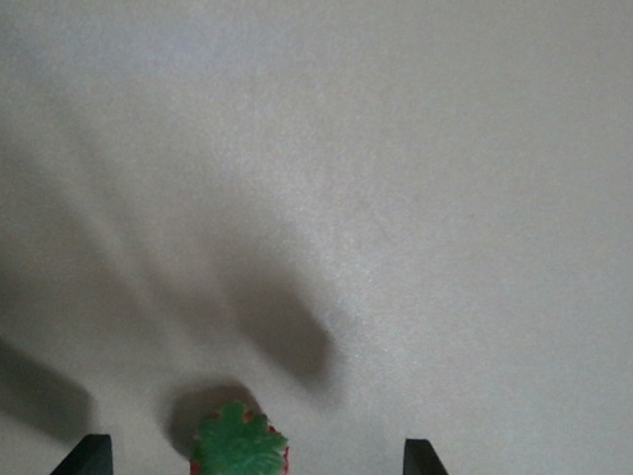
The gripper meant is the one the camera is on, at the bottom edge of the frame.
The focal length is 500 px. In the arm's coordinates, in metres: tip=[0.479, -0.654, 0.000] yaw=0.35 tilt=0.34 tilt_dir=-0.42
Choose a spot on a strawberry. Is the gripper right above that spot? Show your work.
Strawberry: at (239, 462)
Going straight down, the gripper lands at: (258, 467)
Gap right in the image ≈ -0.008 m
Gap up in the image ≈ 0.015 m
Image right, in the arm's axes = (cos(yaw), sin(yaw)) = (cos(0.35), sin(0.35)) = (0.939, 0.343)
Image up, in the arm's axes = (-sin(yaw), cos(yaw)) = (-0.343, 0.939)
Move = gap right × image right + gap up × image up = -0.008 × (0.939, 0.343) + 0.015 × (-0.343, 0.939) = (-0.013, 0.011) m
Target = tip + move = (0.479, -0.654) + (-0.013, 0.011) = (0.466, -0.643) m
Distance to move = √((-0.013)² + 0.011²) = 0.017 m
Lined up (within 0.02 m)? 0.017 < 0.02, so yes
